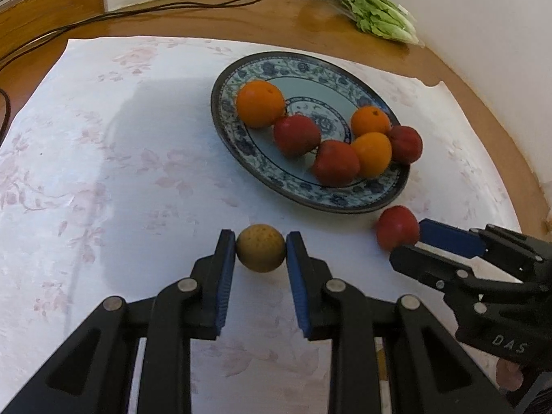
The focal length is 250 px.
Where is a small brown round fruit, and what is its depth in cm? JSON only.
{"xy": [261, 247], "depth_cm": 11.2}
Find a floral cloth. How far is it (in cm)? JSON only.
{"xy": [65, 180], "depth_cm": 13.5}
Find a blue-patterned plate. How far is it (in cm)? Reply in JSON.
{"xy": [227, 123], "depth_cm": 17.2}
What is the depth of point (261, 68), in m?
0.221
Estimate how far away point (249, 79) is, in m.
0.211
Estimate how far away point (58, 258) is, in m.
0.108
